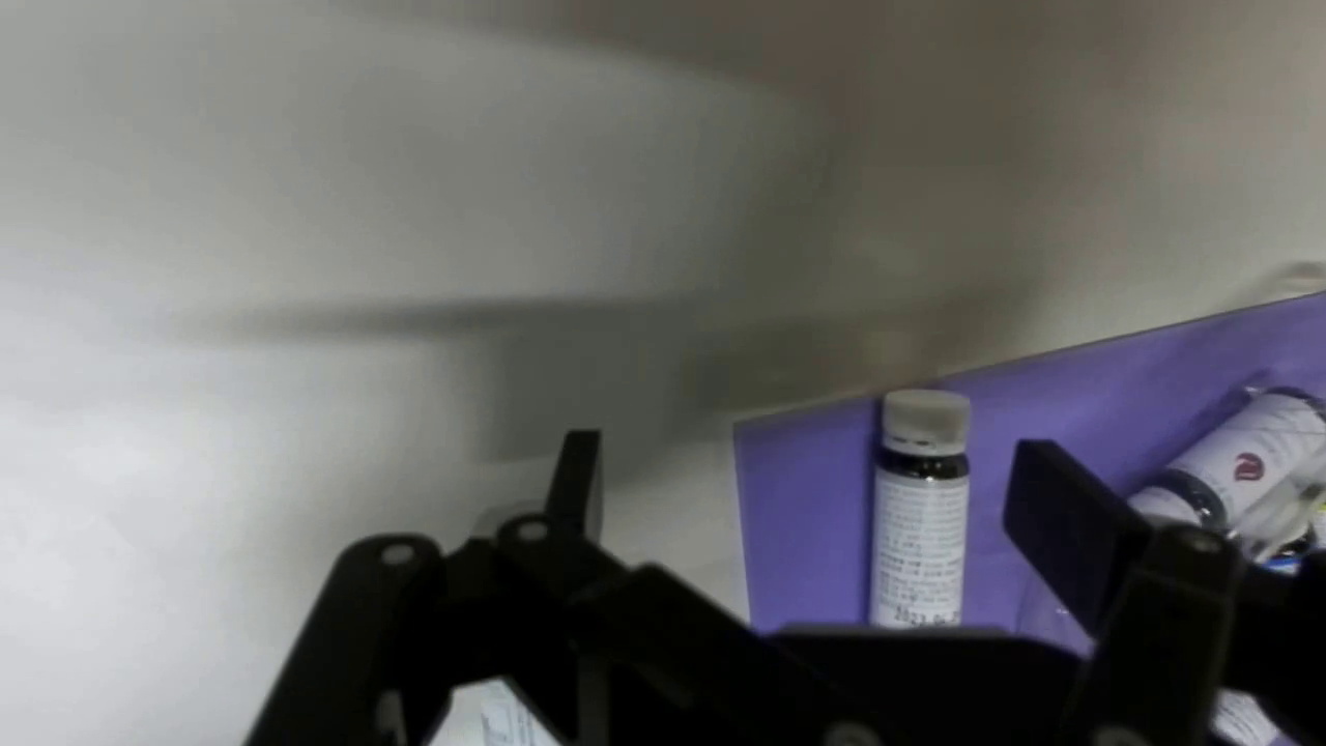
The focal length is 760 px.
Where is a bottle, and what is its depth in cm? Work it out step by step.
Pixel: (922, 540)
Opposite edges: (874, 507), (968, 511)
Apparent size = √((968 - 874)² + (511 - 507)²) = 94 px
True size ≈ 2.5 cm
Depth = focal length · true size / apparent size = 760 · 2.5 / 94 = 20.2 cm
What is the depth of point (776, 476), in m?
0.21
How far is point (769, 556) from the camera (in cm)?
20.9
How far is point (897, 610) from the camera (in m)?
0.21
